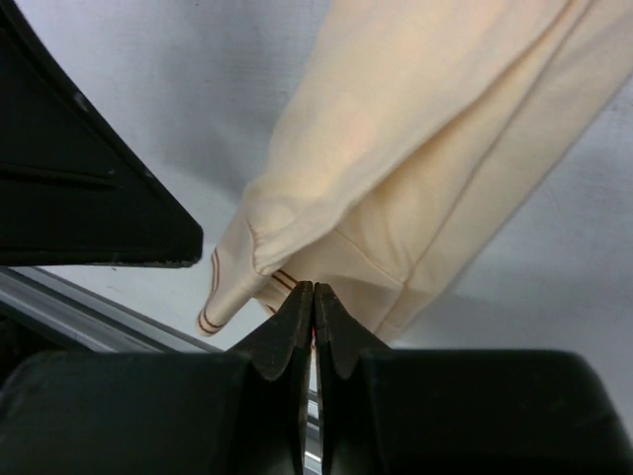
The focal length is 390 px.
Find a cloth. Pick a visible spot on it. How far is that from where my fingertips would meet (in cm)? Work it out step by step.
Where the fingertips would meet: pixel (306, 285), depth ≈ 14.9 cm
Cloth: pixel (431, 111), depth ≈ 13.5 cm
Ahead = object depth - fingertip depth = 13.5 - 14.9 = -1.4 cm
Right of the fingertips ≈ 4.4 cm
Down from the fingertips ≈ -6.2 cm
Total distance = √(ahead² + right² + down²) = √((-1.4)² + 4.4² + (-6.2)²) = 7.7 cm
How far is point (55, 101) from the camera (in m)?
0.106
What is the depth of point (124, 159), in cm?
11.7
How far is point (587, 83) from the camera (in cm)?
12.3
